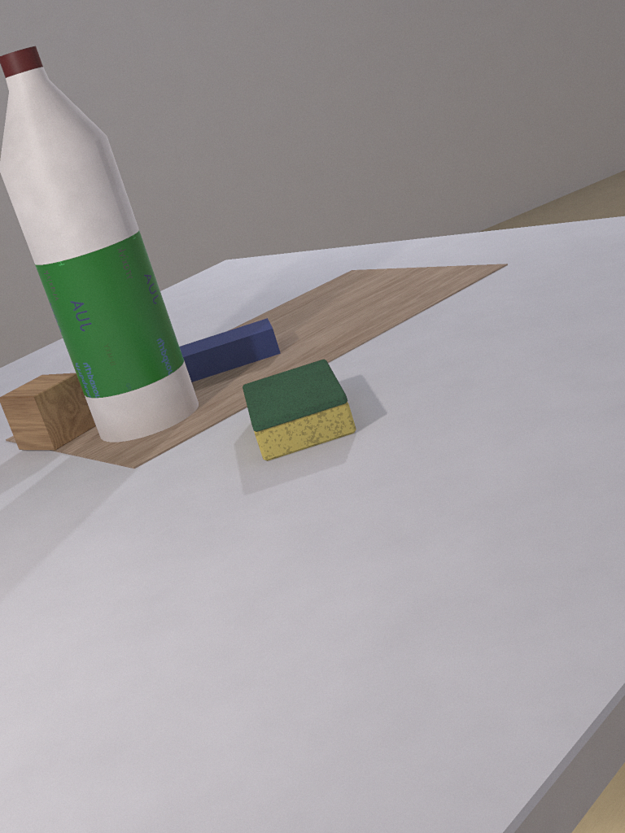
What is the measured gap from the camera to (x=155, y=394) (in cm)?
90.3

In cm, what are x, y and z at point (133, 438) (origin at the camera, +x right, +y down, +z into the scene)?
(-14.6, 1.8, 91.1)

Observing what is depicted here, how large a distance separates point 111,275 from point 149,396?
0.335ft

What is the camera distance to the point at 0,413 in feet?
3.700

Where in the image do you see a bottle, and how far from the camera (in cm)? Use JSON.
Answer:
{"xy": [90, 258], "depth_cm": 86.2}

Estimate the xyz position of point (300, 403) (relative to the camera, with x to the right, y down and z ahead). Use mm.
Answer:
(-8, -9, 782)

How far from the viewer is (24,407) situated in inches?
37.19

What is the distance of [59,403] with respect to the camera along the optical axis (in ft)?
3.114

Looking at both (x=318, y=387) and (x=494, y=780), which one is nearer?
(x=494, y=780)

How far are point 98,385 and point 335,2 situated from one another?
11.003ft

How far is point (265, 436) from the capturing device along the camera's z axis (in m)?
0.772

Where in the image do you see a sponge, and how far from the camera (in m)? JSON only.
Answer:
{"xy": [298, 409], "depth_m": 0.771}

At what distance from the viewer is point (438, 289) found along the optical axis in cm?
108.2

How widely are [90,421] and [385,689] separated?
55.6 cm

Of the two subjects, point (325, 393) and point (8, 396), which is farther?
point (8, 396)

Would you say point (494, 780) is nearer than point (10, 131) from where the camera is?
Yes

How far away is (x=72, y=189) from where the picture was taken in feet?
2.777

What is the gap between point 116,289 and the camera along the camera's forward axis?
0.874 metres

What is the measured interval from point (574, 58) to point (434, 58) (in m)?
0.673
